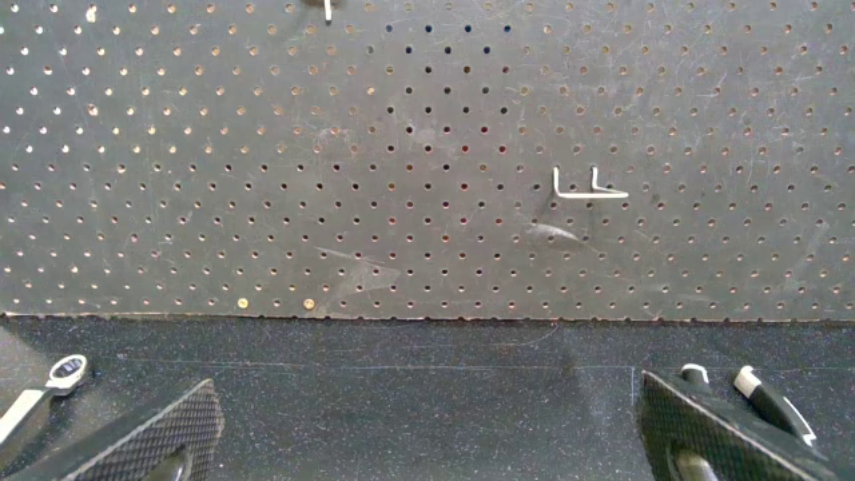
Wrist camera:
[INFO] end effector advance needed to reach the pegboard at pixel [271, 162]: 22.2 cm.
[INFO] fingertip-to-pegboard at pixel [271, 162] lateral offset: 11.9 cm left.
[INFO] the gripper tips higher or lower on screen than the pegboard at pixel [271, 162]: Lower.
